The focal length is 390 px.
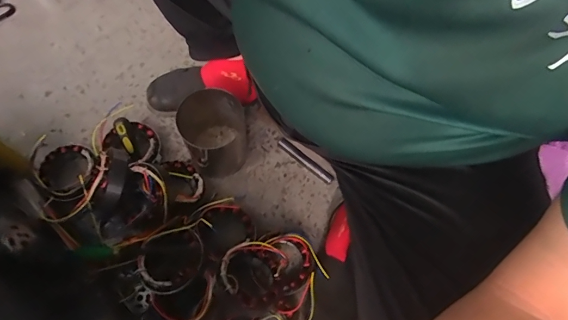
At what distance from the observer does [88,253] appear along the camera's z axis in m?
0.695

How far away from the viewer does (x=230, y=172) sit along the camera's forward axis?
0.833 metres

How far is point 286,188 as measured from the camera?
2.698ft

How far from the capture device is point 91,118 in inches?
34.14

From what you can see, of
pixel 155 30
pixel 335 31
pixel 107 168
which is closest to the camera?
pixel 335 31

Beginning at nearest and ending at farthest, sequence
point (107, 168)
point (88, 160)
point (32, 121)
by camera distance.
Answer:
point (107, 168) → point (88, 160) → point (32, 121)

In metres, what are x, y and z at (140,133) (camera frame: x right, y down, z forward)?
(-0.307, -0.057, 0.834)

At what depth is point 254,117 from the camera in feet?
2.856

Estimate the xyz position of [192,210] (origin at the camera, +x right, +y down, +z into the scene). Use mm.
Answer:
(-174, 97, 742)

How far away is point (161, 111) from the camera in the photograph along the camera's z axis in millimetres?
864

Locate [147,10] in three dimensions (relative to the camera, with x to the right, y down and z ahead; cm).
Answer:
(-34.0, -37.1, 97.1)

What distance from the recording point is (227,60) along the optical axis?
76.9 cm

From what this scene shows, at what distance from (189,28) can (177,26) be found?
3.0 cm

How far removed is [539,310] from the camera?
0.770 ft

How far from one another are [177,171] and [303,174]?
0.855ft

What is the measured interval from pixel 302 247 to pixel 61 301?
0.410m

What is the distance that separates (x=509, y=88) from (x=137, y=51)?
2.908 feet

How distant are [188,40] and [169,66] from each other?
203 millimetres

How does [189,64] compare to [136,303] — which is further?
[189,64]

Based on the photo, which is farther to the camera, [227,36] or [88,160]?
[88,160]

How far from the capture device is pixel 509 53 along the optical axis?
0.705 feet

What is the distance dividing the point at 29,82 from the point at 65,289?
0.544 m
